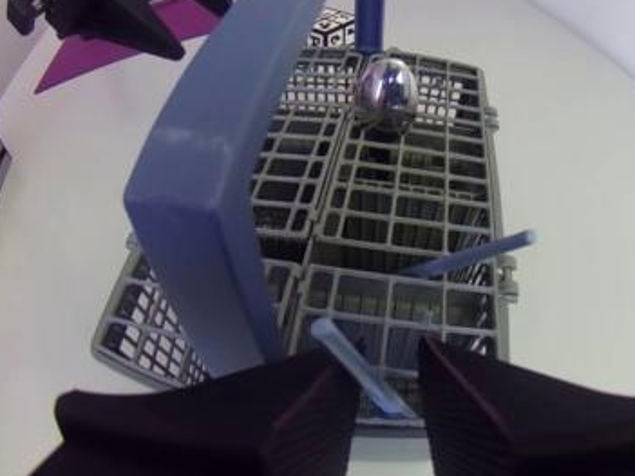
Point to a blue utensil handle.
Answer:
(350, 368)

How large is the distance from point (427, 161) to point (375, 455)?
0.163 meters

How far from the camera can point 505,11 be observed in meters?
0.578

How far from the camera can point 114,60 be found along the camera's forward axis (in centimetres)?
53.4

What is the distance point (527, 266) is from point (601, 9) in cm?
53.2

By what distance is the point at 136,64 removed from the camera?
1.693ft

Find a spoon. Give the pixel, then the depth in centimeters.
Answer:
(384, 87), 18.0 centimeters

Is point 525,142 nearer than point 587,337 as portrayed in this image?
No

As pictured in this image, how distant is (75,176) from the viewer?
37.9 cm

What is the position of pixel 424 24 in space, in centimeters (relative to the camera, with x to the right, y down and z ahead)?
(14.5, -31.5, 53.2)

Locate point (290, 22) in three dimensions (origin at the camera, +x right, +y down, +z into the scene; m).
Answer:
(-0.007, -0.045, 0.078)

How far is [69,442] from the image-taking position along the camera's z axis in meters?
0.044

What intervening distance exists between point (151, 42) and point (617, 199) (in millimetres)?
398

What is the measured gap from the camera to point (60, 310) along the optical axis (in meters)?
0.285

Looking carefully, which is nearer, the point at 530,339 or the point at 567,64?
the point at 530,339

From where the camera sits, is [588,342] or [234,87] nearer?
[234,87]

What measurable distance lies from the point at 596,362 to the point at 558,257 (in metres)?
0.090

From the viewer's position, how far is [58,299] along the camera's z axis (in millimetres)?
291

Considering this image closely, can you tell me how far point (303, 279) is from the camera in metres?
0.139
